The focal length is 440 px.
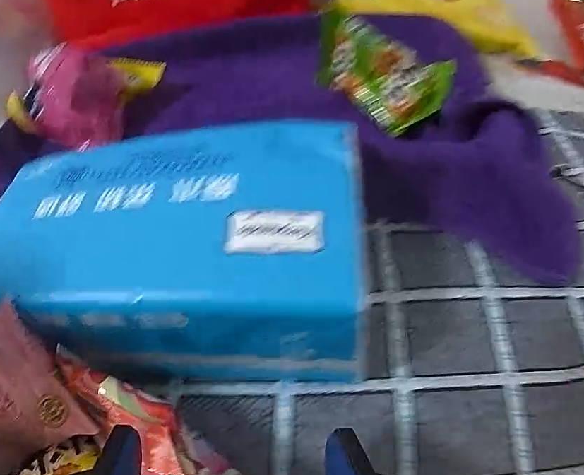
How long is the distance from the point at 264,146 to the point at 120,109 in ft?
0.570

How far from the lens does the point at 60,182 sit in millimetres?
155

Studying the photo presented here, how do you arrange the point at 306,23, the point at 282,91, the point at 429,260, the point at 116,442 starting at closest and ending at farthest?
the point at 116,442 → the point at 429,260 → the point at 282,91 → the point at 306,23

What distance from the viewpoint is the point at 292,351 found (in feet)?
0.414

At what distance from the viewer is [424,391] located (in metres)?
0.143

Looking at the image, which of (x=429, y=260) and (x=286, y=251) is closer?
(x=286, y=251)

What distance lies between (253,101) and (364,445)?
230 mm

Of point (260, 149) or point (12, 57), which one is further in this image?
point (12, 57)

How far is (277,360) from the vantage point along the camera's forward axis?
0.133 m

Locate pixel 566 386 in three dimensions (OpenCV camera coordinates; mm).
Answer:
(107, 49, 135)

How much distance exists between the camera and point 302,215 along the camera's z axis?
127 millimetres

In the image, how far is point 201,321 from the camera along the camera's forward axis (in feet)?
0.384

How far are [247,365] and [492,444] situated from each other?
90mm

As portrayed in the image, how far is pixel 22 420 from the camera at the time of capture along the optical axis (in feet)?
0.363

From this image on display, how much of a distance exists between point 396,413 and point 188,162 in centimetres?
11.2

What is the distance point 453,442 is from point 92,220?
144 mm

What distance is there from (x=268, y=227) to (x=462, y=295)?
9.2 cm

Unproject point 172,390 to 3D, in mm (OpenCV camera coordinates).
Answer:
(-44, 57, 151)

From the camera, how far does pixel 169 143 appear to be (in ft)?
0.524

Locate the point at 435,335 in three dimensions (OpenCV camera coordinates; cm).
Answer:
(5.6, 3.5, 15.8)

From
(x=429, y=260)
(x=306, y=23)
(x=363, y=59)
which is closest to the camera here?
(x=429, y=260)

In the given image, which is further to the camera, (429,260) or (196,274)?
(429,260)

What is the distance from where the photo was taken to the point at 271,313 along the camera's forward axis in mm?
112
